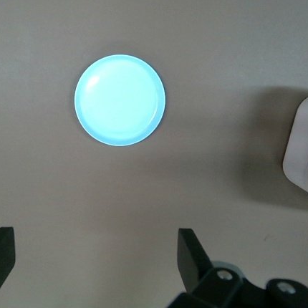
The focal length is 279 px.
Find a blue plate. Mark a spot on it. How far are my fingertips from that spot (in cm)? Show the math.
Where the fingertips would meet: pixel (95, 244), depth ≈ 16.4 cm
Blue plate: pixel (119, 100), depth ≈ 57.9 cm
Forward = object depth - fingertip depth = 57.9 - 16.4 = 41.5 cm
Right of the fingertips ≈ 2.4 cm
Down from the fingertips ≈ -14.2 cm
Distance = √(forward² + right² + down²) = √(41.5² + 2.4² + (-14.2)²) = 43.9 cm
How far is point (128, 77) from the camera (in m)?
0.569
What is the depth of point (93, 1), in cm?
55.3
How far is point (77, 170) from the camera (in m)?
0.613
